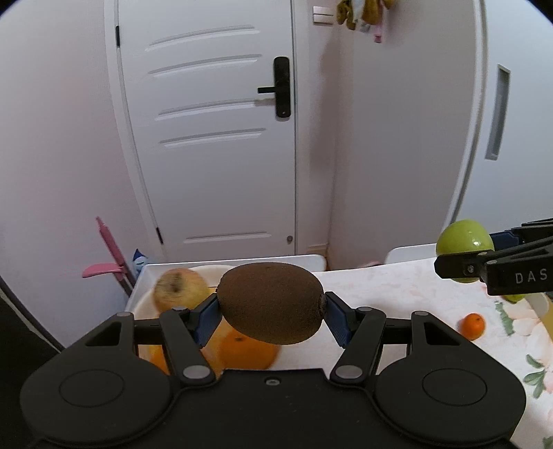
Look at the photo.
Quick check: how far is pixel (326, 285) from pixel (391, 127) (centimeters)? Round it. Best guess: 51 centimeters.
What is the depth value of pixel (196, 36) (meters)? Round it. Roughly 0.79 meters.
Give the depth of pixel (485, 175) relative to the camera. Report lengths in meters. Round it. It's 0.38 meters away.
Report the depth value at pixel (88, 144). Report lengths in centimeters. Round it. Its depth is about 75 centimeters.
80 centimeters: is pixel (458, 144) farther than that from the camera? No
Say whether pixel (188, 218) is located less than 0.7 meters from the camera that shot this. No
